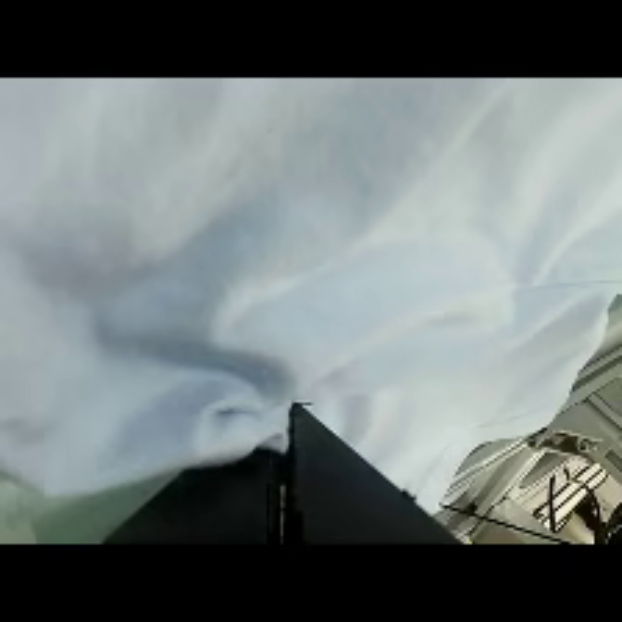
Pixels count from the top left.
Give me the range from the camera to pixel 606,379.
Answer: Roughly 37.1 cm.
